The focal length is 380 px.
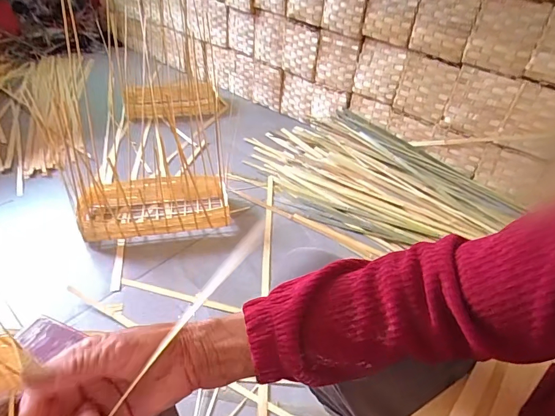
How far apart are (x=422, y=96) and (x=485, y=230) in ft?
1.661

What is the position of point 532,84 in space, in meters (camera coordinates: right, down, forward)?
(0.738, -0.359, 1.090)

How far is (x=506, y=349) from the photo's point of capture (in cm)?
27.1

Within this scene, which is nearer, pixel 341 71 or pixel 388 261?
pixel 388 261

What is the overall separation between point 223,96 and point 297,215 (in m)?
0.912

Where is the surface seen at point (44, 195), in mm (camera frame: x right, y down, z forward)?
(-750, -40, 1215)

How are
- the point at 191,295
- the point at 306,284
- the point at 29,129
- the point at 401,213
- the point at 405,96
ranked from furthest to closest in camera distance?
the point at 29,129, the point at 405,96, the point at 401,213, the point at 191,295, the point at 306,284

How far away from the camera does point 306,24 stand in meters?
1.491

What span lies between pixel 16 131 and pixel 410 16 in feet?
5.117

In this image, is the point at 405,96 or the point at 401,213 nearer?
the point at 401,213

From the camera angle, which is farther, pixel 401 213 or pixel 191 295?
pixel 401 213

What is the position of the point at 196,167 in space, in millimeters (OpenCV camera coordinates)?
(-295, -145, 1364)

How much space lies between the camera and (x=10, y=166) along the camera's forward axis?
1.386 m

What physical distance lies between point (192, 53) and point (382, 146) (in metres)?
1.135

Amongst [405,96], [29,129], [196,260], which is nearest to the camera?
[196,260]

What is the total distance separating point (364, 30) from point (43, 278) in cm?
128.0

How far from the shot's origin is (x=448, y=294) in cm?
28.7

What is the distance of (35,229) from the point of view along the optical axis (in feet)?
3.598

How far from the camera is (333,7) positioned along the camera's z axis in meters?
1.370

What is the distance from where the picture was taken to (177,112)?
5.500ft

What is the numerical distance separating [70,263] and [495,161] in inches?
51.69

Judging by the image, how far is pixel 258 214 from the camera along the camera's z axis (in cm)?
122.0

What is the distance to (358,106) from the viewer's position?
1499 mm
